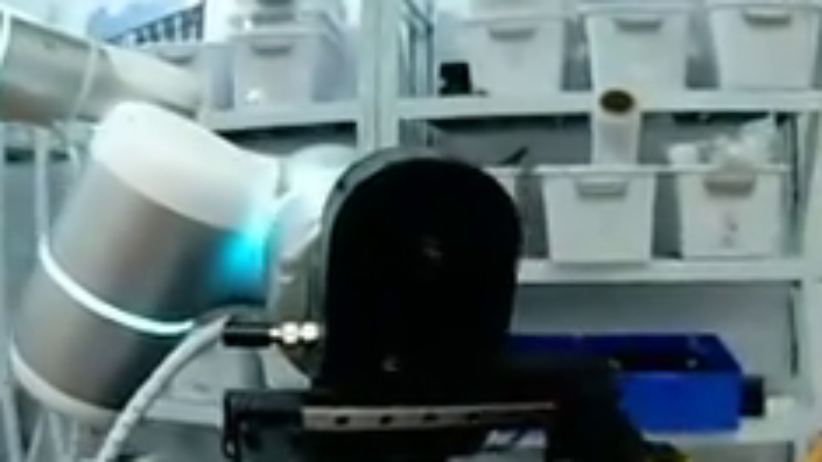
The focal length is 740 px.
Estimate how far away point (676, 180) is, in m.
1.75
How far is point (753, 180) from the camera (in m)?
1.71
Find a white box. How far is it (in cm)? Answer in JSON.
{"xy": [592, 204], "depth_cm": 172.6}
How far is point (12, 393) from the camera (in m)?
2.07
